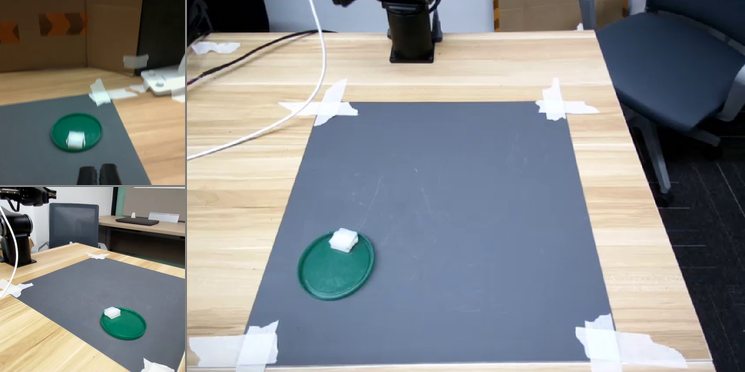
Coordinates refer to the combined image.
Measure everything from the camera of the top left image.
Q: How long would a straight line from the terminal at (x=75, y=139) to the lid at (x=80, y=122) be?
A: 4.9 cm.
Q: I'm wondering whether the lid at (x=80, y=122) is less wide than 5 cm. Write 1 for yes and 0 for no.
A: 0
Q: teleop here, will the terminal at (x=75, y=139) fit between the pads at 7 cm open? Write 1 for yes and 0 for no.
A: 1
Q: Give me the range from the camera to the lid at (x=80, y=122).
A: 42.5 cm.
